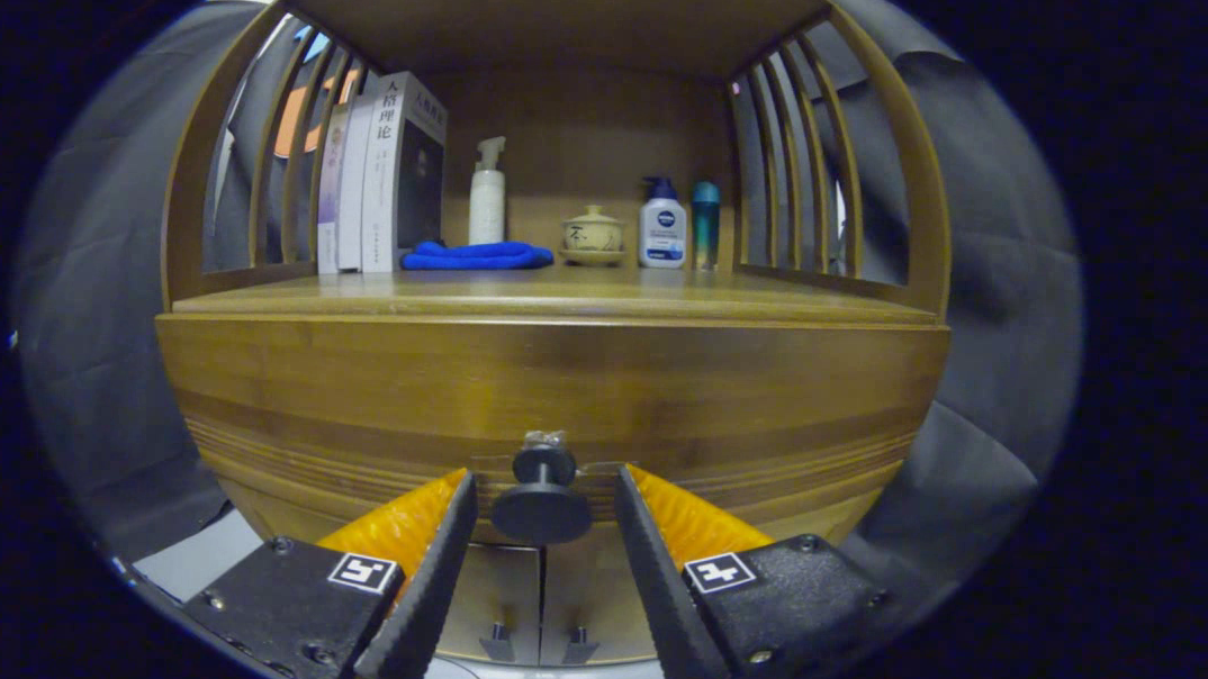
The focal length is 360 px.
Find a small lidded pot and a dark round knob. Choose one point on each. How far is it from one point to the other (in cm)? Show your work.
Small lidded pot: at (593, 233), depth ≈ 40.0 cm
Dark round knob: at (542, 500), depth ≈ 10.3 cm
Offset across the image ≈ 19.8 cm
Depth offset = 40.0 - 10.3 = 29.7 cm
Distance = sqrt(offset across the image^2 + depth offset^2) = sqrt(19.8^2 + 29.7^2) = 35.7 cm
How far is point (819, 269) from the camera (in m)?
0.278
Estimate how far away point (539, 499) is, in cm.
10.3
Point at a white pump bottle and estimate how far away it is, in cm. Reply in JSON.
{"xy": [487, 197], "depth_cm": 41.1}
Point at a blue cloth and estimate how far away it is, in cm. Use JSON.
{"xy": [477, 255], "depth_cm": 33.9}
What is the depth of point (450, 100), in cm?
42.0
